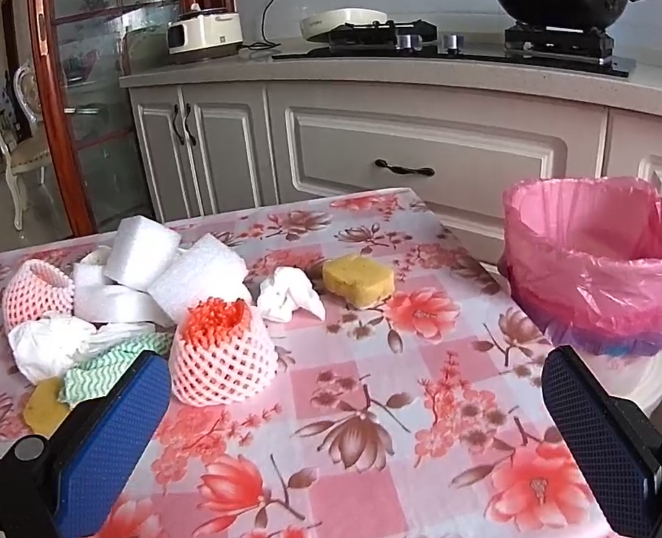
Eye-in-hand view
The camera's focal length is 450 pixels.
The range from the camera to point (363,530) is 24.6 cm.
Between point (159,389) and point (593,186), the distance is 57.8 cm.
Of point (465,56) and point (593,186), the one nearer the lens is point (593,186).
Point (246,129) has a depth from the camera of 107.6 cm.
In this image, point (76,30) is behind point (159,389) by roughly 119.5 cm.
Point (234,358) sits 33.3 cm from the camera.
distance from point (465,56) to point (234,358) is roughly 63.2 cm
